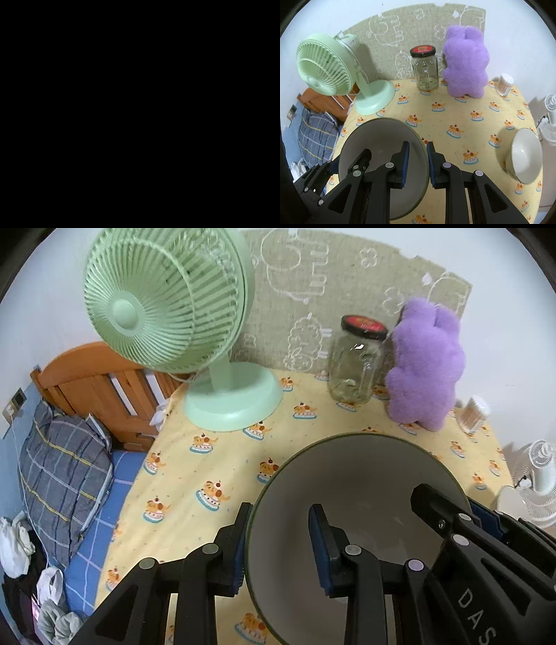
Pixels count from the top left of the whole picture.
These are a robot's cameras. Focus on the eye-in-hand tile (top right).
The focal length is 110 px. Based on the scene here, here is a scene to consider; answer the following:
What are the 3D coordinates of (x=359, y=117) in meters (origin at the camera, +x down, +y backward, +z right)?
(-0.001, -0.335, -0.204)

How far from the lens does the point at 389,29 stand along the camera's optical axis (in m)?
0.243

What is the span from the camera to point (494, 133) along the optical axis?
0.742ft

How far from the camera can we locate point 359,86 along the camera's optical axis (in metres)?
0.314

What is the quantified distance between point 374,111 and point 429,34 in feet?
1.011

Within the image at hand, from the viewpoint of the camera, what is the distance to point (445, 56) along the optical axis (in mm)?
260

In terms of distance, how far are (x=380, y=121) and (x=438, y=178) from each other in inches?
4.01

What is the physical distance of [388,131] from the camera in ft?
0.452

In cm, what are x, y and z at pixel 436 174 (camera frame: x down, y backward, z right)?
(4.1, -6.8, 1.4)

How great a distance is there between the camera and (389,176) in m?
0.066

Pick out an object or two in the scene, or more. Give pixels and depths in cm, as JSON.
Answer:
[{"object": "red lid", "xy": [423, 51], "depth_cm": 23.8}, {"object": "cotton-swab tub", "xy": [504, 84], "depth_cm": 24.9}, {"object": "yellow tablecloth", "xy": [461, 120], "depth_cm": 26.7}, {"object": "purple plush toy", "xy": [466, 61], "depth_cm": 22.4}]

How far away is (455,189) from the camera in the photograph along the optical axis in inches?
1.97

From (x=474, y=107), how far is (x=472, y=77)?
0.295 feet

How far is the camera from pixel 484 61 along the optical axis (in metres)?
0.211

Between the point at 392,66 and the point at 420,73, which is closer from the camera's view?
the point at 420,73

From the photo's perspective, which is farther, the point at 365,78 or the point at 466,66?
the point at 365,78

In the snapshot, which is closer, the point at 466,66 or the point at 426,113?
the point at 466,66

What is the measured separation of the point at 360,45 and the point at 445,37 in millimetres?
304
